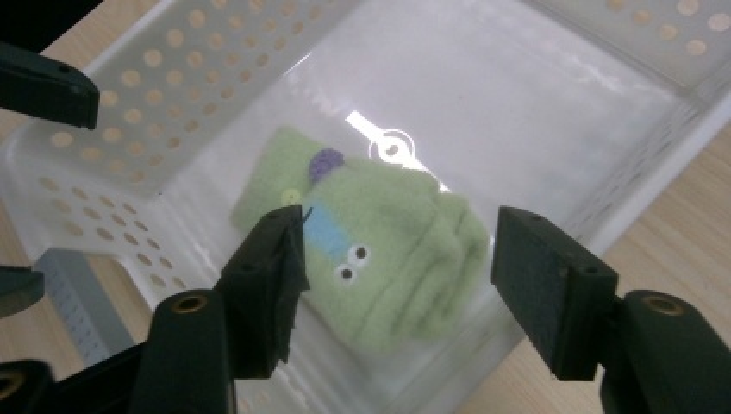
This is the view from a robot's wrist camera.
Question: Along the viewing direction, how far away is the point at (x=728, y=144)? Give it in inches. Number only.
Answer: 7

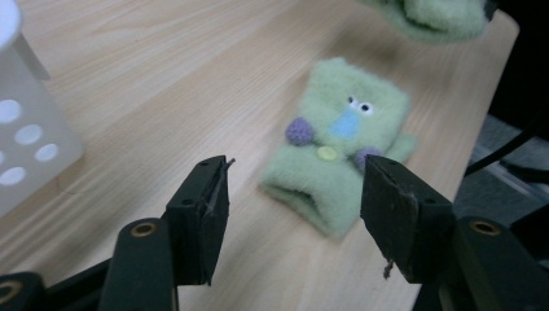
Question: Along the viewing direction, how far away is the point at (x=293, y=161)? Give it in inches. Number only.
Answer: 6

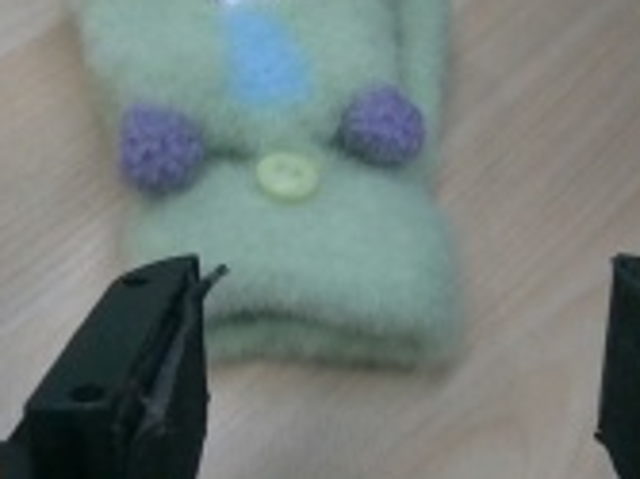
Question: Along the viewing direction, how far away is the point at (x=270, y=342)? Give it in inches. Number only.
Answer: 6

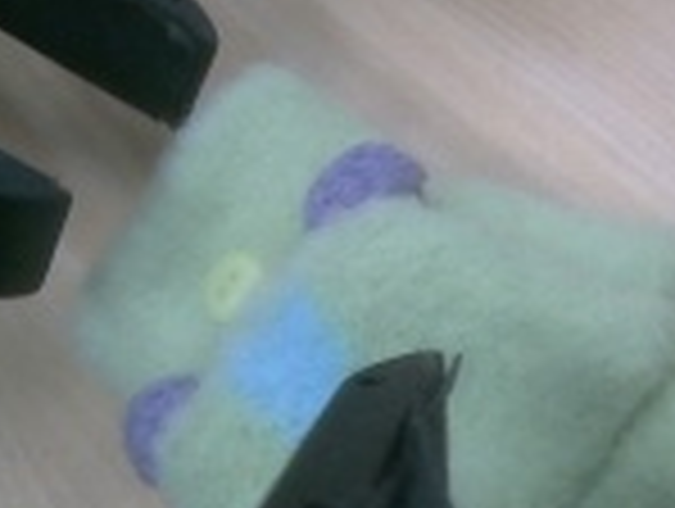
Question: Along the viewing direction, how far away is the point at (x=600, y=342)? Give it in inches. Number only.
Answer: 5

